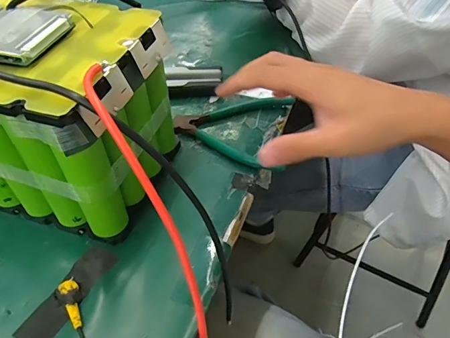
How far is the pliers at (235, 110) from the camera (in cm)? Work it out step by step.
Edge pixels: (174, 131), (293, 99)
Actual size across the line of sight ≈ 13.6 cm
Size in the image = √((293 - 174)² + (131 - 99)²) = 123 px
Focal length ≈ 380 px
Depth = focal length · actual size / size in the image = 380 · 13.6 / 123 = 42.0 cm
